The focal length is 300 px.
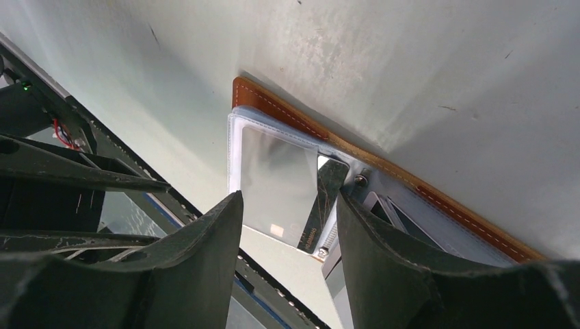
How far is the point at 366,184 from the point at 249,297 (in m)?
0.262

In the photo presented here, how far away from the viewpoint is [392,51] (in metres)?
0.099

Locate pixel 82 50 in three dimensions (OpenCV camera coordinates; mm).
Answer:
(-181, -98, 251)

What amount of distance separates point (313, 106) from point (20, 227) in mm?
186

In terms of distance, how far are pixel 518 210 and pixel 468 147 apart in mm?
29

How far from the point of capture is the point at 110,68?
9.34 inches

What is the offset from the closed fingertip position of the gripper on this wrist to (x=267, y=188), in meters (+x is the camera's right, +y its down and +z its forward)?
(-0.012, -0.003, 0.019)

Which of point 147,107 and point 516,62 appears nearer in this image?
point 516,62

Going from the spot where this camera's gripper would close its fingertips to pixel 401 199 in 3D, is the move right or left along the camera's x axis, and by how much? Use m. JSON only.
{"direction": "right", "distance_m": 0.046}

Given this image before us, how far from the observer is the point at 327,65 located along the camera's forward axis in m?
0.117

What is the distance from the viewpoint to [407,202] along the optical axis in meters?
0.119

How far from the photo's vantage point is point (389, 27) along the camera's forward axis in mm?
96

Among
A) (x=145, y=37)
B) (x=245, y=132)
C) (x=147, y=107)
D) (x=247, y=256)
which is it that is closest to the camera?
(x=245, y=132)

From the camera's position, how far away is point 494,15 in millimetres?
78

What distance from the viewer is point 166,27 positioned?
0.540ft

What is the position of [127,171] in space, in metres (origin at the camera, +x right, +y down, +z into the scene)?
(-0.111, 0.004, 0.197)

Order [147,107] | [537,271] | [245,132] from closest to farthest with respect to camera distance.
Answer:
[537,271] < [245,132] < [147,107]

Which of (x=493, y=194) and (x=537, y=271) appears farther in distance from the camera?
(x=493, y=194)

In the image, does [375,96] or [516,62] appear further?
[375,96]

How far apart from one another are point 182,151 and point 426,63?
20.0 cm

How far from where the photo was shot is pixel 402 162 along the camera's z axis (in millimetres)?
121

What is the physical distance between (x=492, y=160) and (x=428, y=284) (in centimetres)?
6.8

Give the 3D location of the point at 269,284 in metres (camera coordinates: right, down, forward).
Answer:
(-0.022, 0.117, 0.288)

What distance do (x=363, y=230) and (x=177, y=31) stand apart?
0.144 metres

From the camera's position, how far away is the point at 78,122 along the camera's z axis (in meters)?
0.352

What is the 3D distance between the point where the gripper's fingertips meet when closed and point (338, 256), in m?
0.045

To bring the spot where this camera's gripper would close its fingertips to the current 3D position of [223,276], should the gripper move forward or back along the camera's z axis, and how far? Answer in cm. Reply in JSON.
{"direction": "back", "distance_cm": 4.2}
